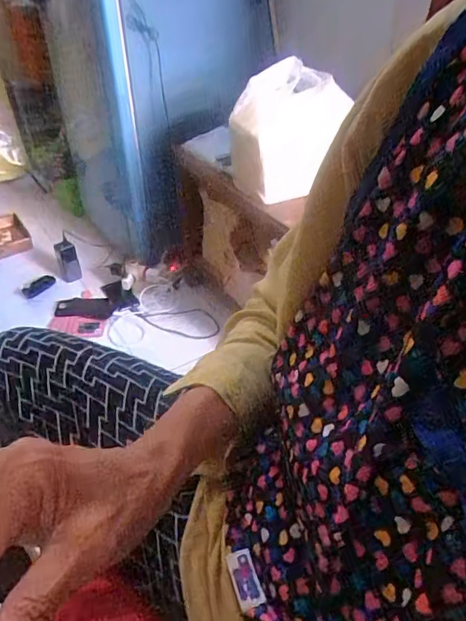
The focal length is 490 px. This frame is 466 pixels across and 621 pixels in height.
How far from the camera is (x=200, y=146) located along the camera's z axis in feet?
4.27

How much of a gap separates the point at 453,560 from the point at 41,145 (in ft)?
7.31

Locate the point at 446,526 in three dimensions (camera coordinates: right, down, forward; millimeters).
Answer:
(80, 80, 184)

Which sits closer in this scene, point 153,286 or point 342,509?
point 342,509

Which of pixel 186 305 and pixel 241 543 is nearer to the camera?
pixel 241 543

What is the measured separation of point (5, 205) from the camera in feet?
7.04

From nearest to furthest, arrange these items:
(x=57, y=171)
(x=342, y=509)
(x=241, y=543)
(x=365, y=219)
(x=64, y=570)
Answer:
(x=64, y=570) < (x=342, y=509) < (x=365, y=219) < (x=241, y=543) < (x=57, y=171)

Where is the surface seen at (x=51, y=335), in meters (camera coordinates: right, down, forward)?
(-0.198, 0.027, 0.536)

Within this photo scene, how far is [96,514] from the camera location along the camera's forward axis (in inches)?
7.70

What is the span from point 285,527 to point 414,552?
3.97 inches

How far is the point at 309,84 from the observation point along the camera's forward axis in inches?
40.93

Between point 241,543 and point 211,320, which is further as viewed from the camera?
point 211,320

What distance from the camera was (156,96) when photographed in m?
1.33

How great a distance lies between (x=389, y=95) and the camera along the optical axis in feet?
0.79

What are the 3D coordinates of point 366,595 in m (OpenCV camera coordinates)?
(0.057, 0.123, 0.212)

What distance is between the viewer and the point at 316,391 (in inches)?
10.36

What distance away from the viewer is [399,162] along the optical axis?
23.2 cm

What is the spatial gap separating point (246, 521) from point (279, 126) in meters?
0.86

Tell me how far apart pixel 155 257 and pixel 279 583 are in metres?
1.71

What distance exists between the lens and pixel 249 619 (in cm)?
27.1

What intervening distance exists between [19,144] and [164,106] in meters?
0.95

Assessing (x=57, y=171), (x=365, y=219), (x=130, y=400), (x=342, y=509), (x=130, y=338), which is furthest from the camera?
(x=57, y=171)

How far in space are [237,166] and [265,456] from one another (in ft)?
2.80
